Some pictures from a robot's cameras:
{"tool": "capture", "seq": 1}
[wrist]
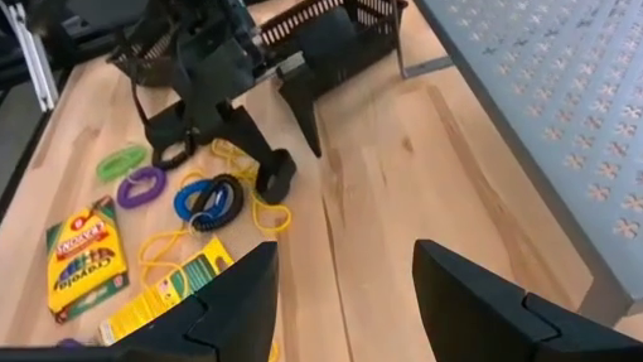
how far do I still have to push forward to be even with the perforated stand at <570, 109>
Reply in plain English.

Around 0.079 m to go.

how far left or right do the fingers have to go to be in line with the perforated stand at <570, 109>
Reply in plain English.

About 0.098 m right, I think.

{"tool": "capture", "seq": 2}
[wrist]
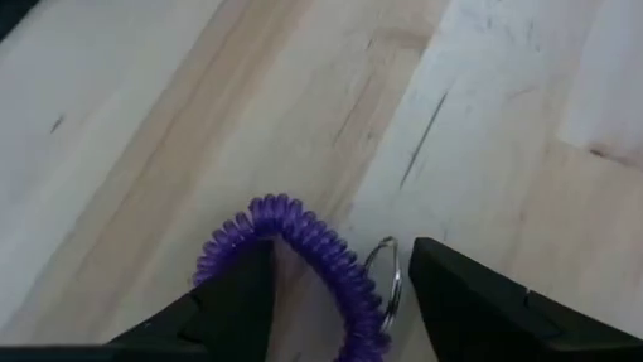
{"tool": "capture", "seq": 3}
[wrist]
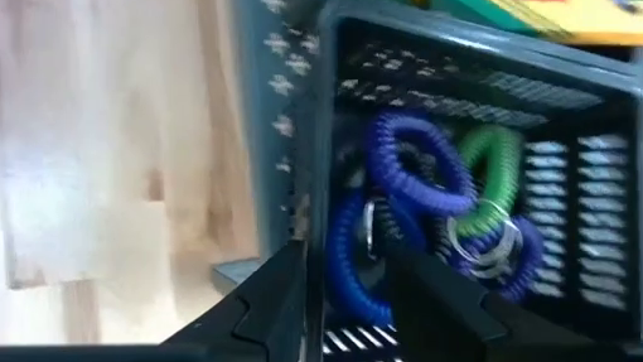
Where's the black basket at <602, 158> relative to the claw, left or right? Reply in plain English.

For the black basket at <602, 158>, it's right.

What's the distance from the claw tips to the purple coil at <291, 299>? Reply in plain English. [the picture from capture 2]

0.024 m, roughly.

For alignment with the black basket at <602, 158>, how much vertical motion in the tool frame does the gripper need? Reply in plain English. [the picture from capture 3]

Jog 0.008 m up.

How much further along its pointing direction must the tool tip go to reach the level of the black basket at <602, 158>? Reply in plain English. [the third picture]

About 0.078 m.

